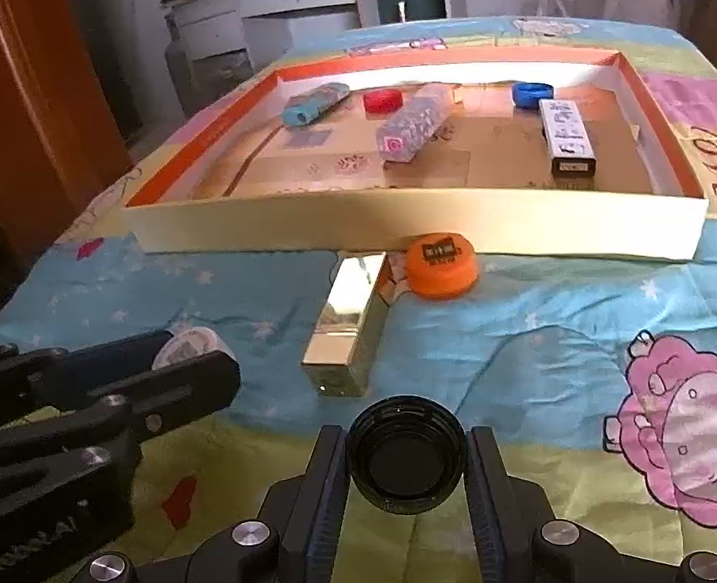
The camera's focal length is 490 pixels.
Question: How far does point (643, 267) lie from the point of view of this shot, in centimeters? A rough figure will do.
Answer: roughly 18 cm

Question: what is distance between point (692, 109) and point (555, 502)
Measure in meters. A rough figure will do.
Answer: roughly 0.33 m

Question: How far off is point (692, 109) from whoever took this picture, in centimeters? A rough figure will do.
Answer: roughly 29 cm

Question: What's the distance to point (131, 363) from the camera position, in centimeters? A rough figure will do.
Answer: roughly 16 cm

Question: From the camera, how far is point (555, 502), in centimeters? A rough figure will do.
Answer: roughly 12 cm

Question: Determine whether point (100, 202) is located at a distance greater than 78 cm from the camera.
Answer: no

